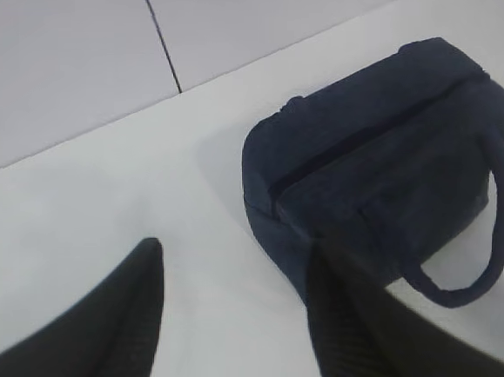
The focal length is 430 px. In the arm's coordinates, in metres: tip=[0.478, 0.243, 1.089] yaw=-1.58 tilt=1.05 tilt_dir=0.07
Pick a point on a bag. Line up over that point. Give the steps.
Bag: pixel (373, 161)
Spot straight below the gripper: below the image
Offset right in the image: about 0.086 m
Offset up in the image: about 0.144 m
Image right, in the arm's axes = (cos(yaw), sin(yaw)) = (cos(-1.58), sin(-1.58)) = (-0.009, -1.000)
Image up, in the arm's axes = (-sin(yaw), cos(yaw)) = (1.000, -0.009)
Move = offset right * image right + offset up * image up = 0.086 * (-0.009, -1.000) + 0.144 * (1.000, -0.009) = (0.143, -0.087) m
New position = tip + move = (0.478, 0.243) + (0.143, -0.087) = (0.621, 0.156) m
Length of the move = sqrt(0.143^2 + (-0.087)^2) = 0.167 m
Lined up before moving (within 0.02 m)? 0.167 >= 0.02, so no
